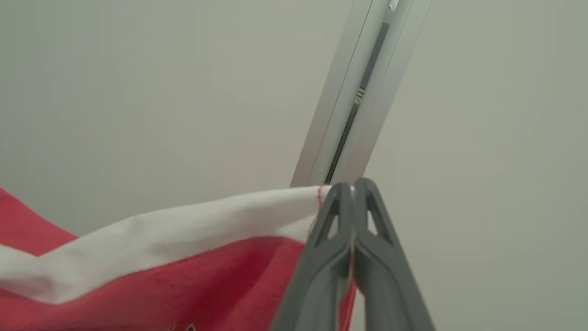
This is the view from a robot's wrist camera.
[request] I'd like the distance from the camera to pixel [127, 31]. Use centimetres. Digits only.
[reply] 47.0
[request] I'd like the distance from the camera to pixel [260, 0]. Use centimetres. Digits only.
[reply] 40.9
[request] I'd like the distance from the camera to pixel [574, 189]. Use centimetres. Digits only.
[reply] 32.6
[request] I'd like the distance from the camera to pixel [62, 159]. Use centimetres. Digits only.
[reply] 52.6
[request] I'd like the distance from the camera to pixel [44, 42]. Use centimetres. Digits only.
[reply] 51.3
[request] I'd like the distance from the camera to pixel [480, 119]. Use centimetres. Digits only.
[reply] 35.1
